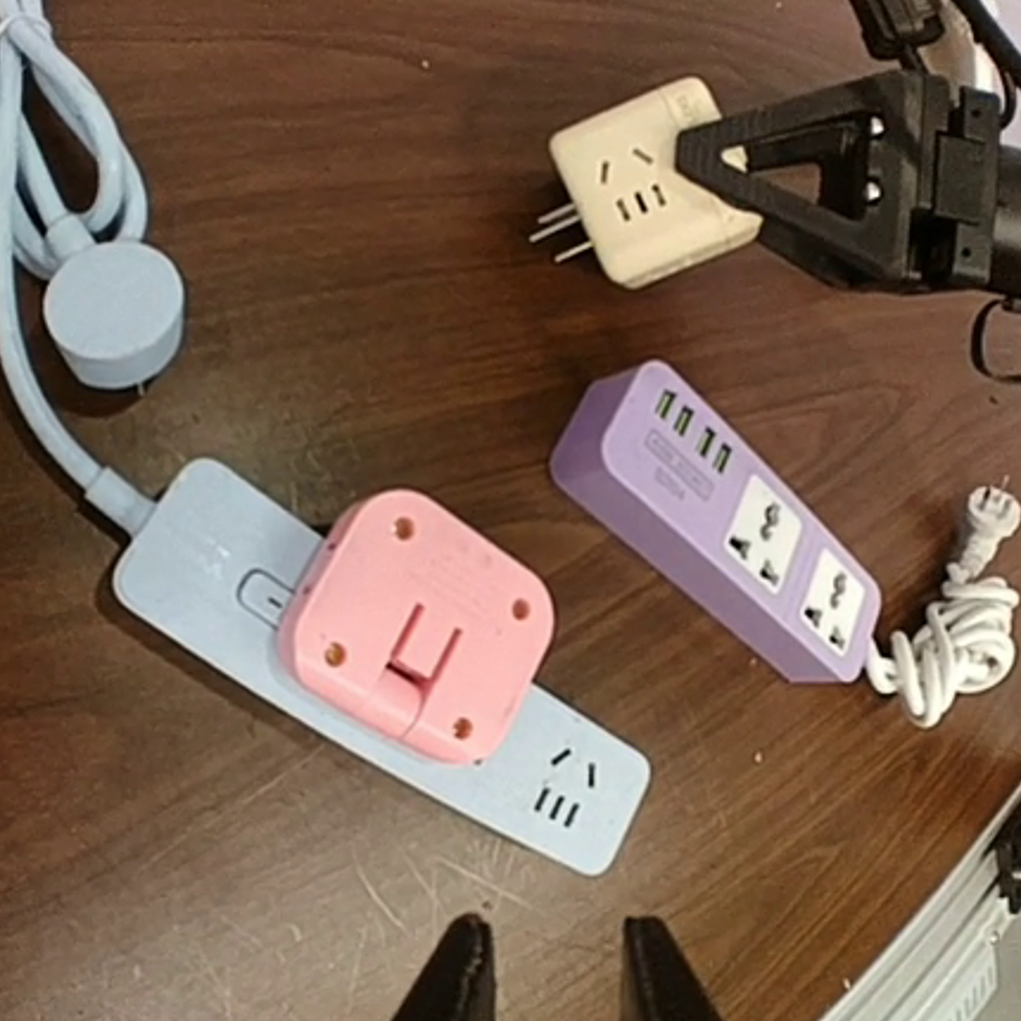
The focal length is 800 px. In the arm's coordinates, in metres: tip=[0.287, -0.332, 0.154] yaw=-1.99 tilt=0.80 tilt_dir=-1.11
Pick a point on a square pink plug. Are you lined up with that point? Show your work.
Square pink plug: pixel (416, 623)
Where the gripper would land, going straight down: (277, 786)
Offset right in the image ≈ 0.025 m
Offset up in the image ≈ 0.047 m
Image right, in the arm's axes = (cos(yaw), sin(yaw)) = (cos(-1.99), sin(-1.99)) = (-0.407, -0.913)
Image up, in the arm's axes = (-sin(yaw), cos(yaw)) = (0.913, -0.407)
Move = offset right · image right + offset up · image up = 0.025 · (-0.407, -0.913) + 0.047 · (0.913, -0.407) = (0.033, -0.042) m
Goal = tip + move = (0.287, -0.332) + (0.033, -0.042) = (0.320, -0.374) m
Distance to move = √(0.033² + (-0.042)²) = 0.053 m
Lined up (within 0.02 m)? 0.053 ≥ 0.02, so no
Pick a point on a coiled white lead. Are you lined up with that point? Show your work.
Coiled white lead: pixel (950, 632)
Where the gripper would land, going straight down: (277, 786)
Offset right in the image ≈ 0.327 m
Offset up in the image ≈ 0.050 m
Image right, in the arm's axes = (cos(yaw), sin(yaw)) = (cos(-1.99), sin(-1.99)) = (-0.407, -0.913)
Image up, in the arm's axes = (-sin(yaw), cos(yaw)) = (0.913, -0.407)
Move = offset right · image right + offset up · image up = 0.327 · (-0.407, -0.913) + 0.050 · (0.913, -0.407) = (-0.087, -0.319) m
Goal = tip + move = (0.287, -0.332) + (-0.087, -0.319) = (0.200, -0.651) m
Distance to move = √((-0.087)² + (-0.319)²) = 0.331 m
Lined up (within 0.02 m)? 0.331 ≥ 0.02, so no
